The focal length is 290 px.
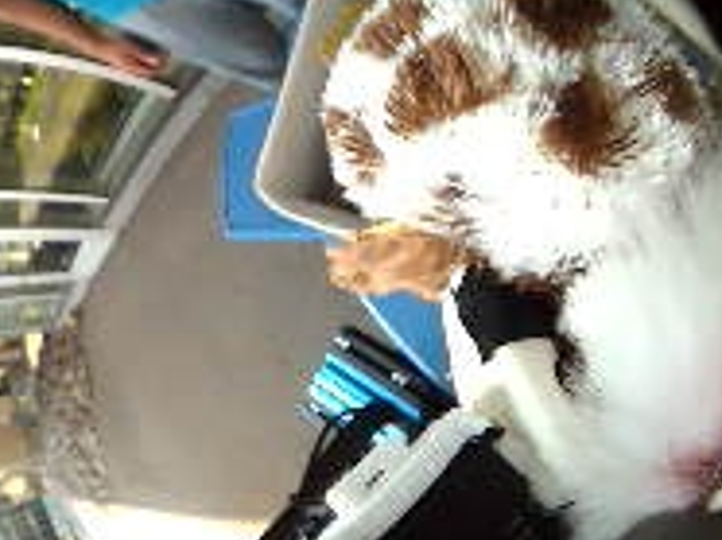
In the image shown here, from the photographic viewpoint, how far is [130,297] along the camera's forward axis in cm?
197.7

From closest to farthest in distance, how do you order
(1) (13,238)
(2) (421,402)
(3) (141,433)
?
1. (2) (421,402)
2. (1) (13,238)
3. (3) (141,433)

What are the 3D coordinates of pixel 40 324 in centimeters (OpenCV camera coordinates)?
(-412.1, 53.9, 227.3)

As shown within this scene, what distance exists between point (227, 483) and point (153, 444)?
104.1 centimetres

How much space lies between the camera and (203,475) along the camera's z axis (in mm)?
1577

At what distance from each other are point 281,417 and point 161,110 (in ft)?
6.457

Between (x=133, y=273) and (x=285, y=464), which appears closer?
(x=285, y=464)

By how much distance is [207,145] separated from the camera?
1.609 m

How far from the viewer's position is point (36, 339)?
8.802 feet

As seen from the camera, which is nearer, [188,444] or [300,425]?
[300,425]

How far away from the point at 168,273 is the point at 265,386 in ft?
3.601

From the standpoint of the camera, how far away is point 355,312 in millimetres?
1231

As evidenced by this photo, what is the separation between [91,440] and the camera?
242.1cm

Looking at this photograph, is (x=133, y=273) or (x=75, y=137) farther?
(x=133, y=273)

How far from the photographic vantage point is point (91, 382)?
7.993 ft

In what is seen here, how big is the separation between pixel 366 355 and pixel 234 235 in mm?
658

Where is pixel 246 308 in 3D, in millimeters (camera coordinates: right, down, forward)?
(-594, 197, 1456)

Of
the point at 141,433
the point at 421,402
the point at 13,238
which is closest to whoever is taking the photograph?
the point at 421,402

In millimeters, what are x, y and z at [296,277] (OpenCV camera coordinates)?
(-290, 32, 1342)

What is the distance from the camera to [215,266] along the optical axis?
155.3 cm

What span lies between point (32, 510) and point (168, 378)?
23.047 ft

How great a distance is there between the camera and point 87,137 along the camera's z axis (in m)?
1.432

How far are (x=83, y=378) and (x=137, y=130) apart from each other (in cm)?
320.7
